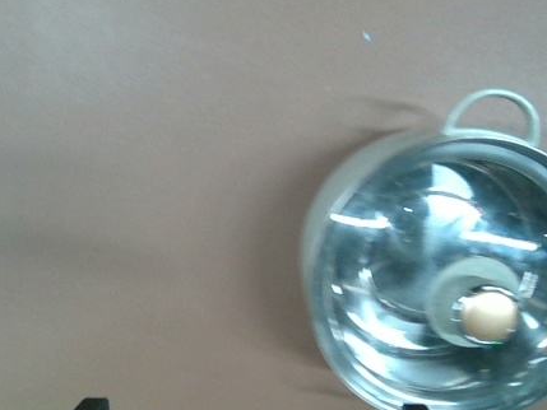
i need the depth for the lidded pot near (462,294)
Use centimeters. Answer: 33.6
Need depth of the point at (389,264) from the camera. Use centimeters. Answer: 47.8
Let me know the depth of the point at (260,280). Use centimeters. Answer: 52.6
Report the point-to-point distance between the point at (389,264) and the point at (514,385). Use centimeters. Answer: 15.2
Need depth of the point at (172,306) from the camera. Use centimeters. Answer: 53.5
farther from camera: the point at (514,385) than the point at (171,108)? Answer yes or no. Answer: No.
